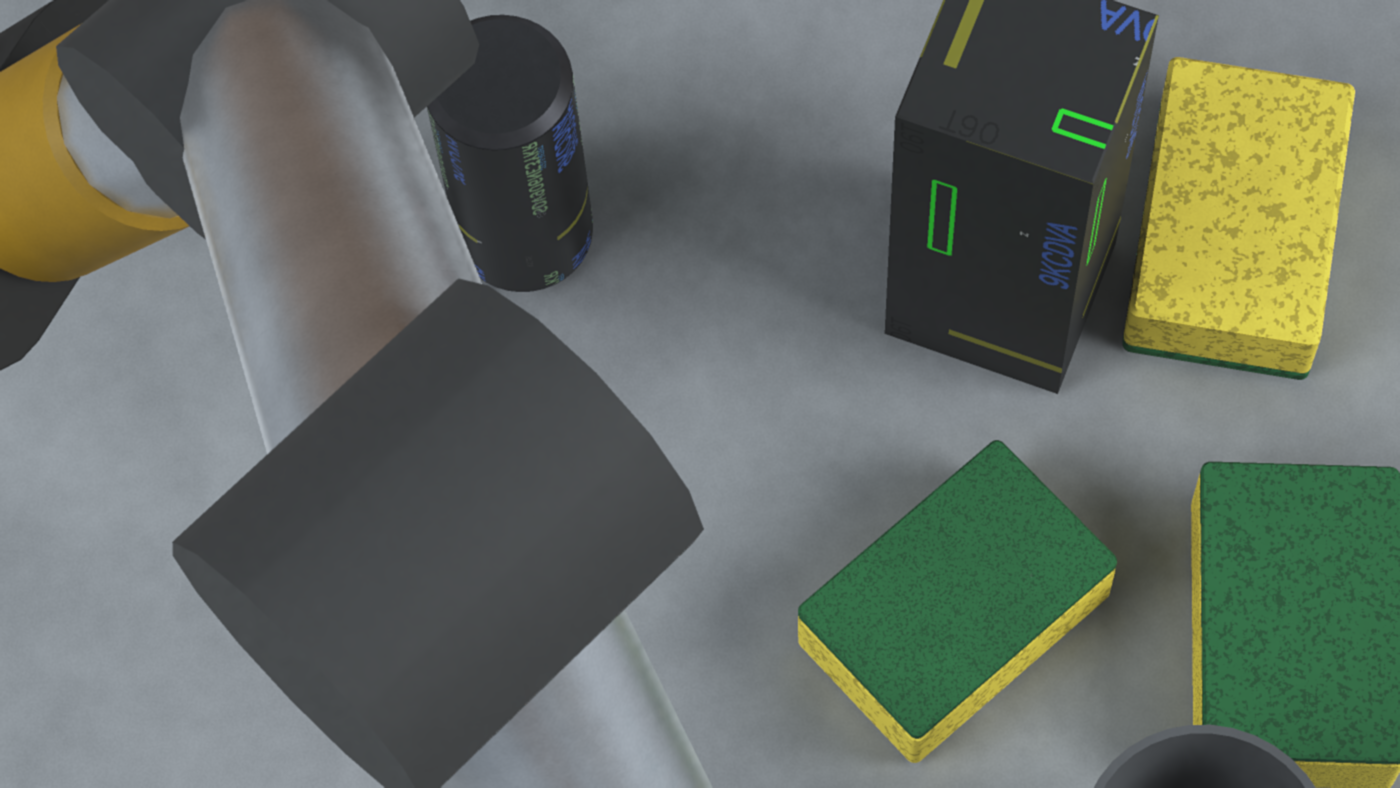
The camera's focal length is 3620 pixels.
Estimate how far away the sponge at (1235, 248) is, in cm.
138.8
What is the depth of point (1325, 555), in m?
1.298
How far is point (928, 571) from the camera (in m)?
1.301
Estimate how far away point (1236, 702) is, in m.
1.278
